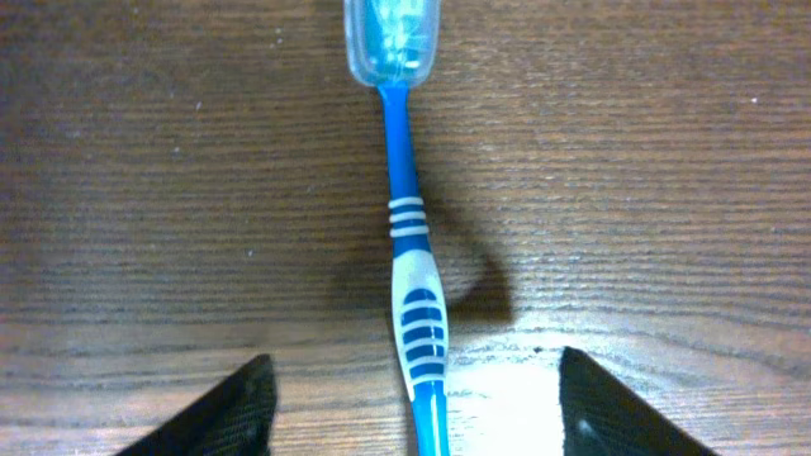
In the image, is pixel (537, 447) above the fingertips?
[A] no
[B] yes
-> A
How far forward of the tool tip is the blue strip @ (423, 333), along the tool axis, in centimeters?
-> 0.6cm.
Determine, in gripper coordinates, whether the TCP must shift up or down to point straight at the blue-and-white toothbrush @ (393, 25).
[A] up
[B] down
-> A
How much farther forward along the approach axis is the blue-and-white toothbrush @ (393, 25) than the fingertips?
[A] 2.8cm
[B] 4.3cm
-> A
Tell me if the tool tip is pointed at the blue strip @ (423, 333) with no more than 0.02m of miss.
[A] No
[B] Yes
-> B
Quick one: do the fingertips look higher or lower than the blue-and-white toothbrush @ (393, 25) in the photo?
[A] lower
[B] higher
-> A
